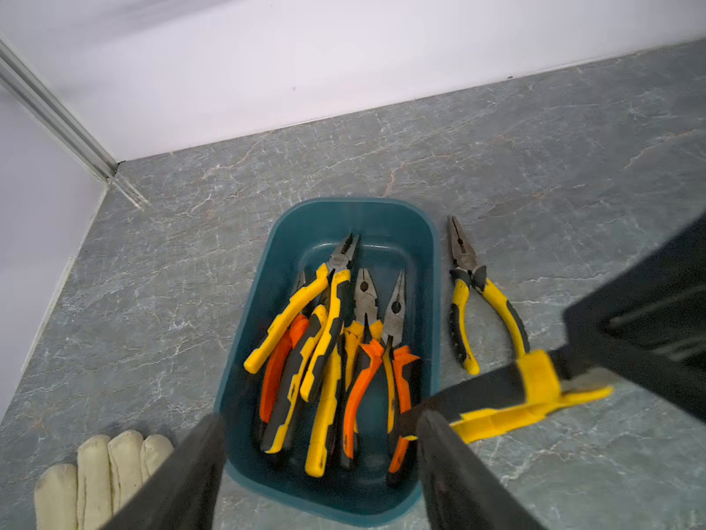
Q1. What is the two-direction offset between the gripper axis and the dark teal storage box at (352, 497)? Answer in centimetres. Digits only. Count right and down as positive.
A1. +3, +16

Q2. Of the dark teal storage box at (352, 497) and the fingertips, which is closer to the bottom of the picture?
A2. the dark teal storage box at (352, 497)

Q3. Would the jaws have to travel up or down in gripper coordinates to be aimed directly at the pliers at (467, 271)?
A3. down

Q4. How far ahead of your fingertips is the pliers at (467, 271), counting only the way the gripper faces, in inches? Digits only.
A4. 8

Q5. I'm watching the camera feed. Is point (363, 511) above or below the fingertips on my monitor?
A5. below

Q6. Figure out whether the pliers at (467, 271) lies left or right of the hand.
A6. right

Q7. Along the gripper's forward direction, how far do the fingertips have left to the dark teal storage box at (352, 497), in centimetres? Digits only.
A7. 6

